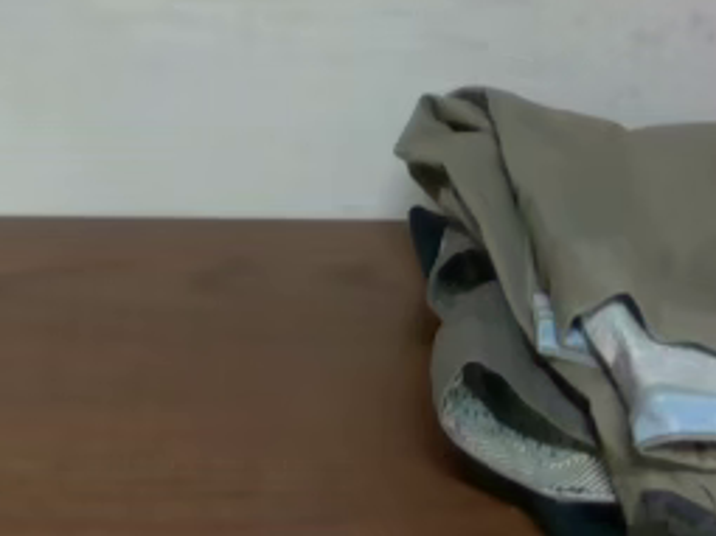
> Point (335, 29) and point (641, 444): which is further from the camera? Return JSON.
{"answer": "point (335, 29)"}
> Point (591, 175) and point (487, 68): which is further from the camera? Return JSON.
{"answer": "point (487, 68)"}
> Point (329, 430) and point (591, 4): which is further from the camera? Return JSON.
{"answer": "point (591, 4)"}
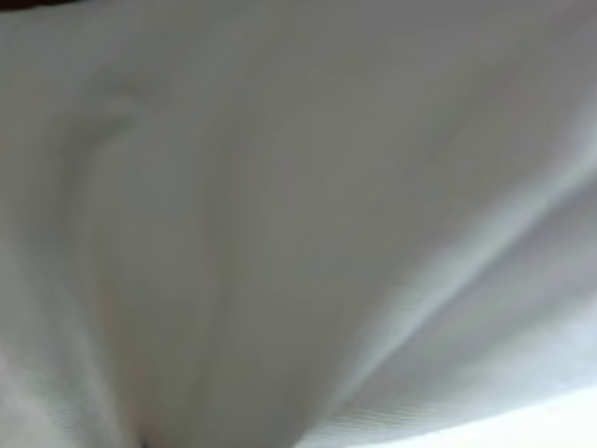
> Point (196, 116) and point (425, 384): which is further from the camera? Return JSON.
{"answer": "point (425, 384)"}
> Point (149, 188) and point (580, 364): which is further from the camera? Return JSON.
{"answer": "point (580, 364)"}
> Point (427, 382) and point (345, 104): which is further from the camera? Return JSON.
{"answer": "point (427, 382)"}
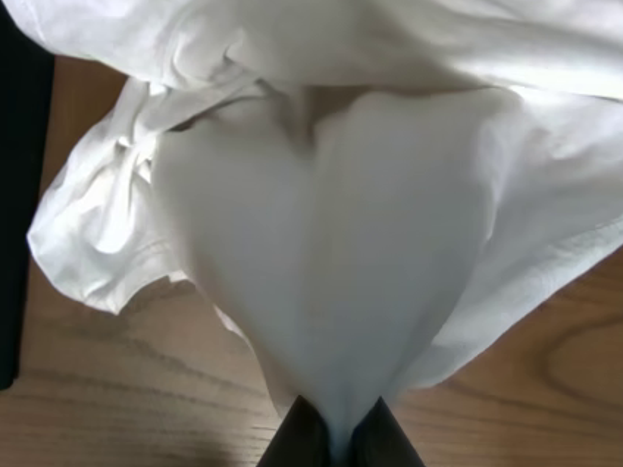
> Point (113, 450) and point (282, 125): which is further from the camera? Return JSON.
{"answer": "point (113, 450)"}
